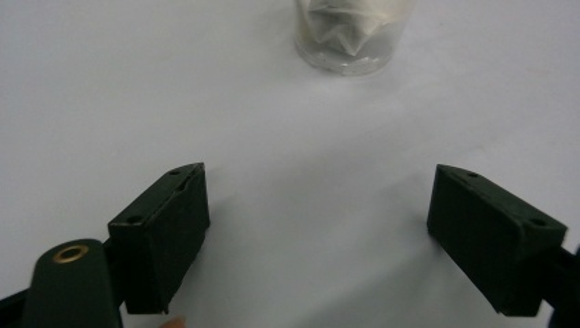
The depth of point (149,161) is 117 mm.
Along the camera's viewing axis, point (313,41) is 140 mm out.
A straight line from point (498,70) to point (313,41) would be 91 mm long.
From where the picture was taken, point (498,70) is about 143 mm away.
